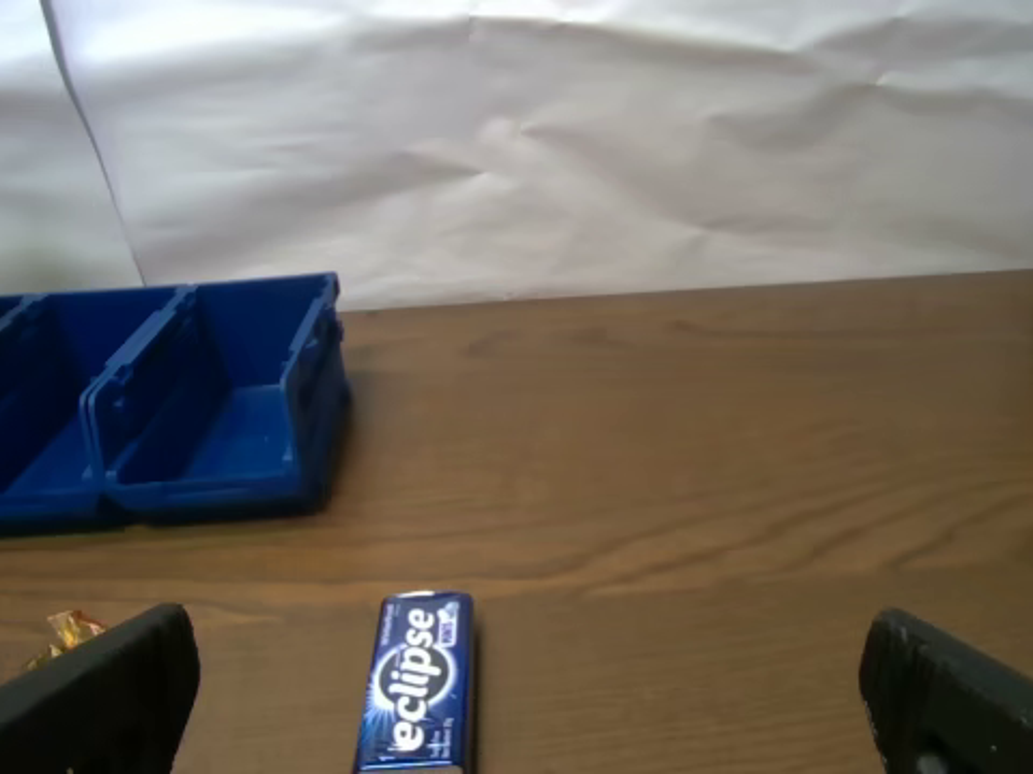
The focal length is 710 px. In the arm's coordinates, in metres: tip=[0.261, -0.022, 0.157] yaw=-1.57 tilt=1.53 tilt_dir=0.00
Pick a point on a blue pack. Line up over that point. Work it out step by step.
Blue pack: at (420, 686)
Going straight down, the gripper lands: below the picture
Error right in the picture ≈ -0.051 m
Error up in the picture ≈ 0.096 m
Picture right, in the arm's axes = (cos(yaw), sin(yaw)) = (cos(-1.57), sin(-1.57)) = (0.001, -1.000)
Picture up, in the arm's axes = (-sin(yaw), cos(yaw)) = (1.000, 0.001)
Move = error right · picture right + error up · picture up = -0.051 · (0.001, -1.000) + 0.096 · (1.000, 0.001) = (0.096, 0.051) m
Goal = tip + move = (0.261, -0.022) + (0.096, 0.051) = (0.357, 0.029) m
Distance to move = √(0.096² + 0.051²) = 0.109 m
Already lined up (within 0.02 m)? 0.109 ≥ 0.02, so no
